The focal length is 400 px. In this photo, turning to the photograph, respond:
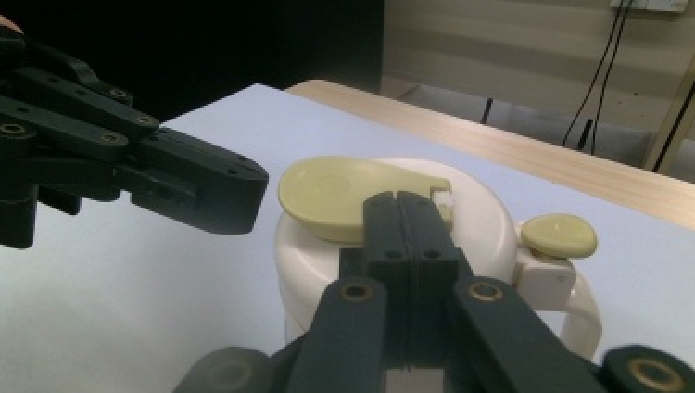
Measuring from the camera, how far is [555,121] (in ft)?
4.980

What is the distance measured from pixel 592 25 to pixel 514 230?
136.5 cm

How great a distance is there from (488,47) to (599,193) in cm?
124.4

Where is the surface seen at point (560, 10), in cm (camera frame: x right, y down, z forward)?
(65.7, -57.4, 122.3)

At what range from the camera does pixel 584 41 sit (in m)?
1.220

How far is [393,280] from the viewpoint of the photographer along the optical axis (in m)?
0.077

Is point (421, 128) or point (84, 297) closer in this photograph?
point (84, 297)

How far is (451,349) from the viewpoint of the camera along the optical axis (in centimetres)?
7.5

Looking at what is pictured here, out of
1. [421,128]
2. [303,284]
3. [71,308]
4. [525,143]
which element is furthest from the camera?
[421,128]

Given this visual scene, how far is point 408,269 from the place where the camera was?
0.076 m

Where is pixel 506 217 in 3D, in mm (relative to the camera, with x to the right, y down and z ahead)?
(51, 7, 127)

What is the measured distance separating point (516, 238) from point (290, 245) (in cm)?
7.1

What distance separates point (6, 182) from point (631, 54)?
1.458 metres

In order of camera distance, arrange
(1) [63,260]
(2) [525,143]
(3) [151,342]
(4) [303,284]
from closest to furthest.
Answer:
(4) [303,284]
(3) [151,342]
(1) [63,260]
(2) [525,143]

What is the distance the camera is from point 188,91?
834mm

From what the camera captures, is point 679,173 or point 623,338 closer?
point 623,338

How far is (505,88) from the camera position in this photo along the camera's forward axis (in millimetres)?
1466

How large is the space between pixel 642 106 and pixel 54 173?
59.02 inches

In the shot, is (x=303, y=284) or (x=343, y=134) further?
(x=343, y=134)

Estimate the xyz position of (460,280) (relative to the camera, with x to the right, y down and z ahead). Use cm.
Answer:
(2.0, 1.5, 7.1)

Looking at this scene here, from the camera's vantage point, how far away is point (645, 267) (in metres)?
0.248

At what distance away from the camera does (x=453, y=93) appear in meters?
1.800

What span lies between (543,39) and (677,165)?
2.314 ft
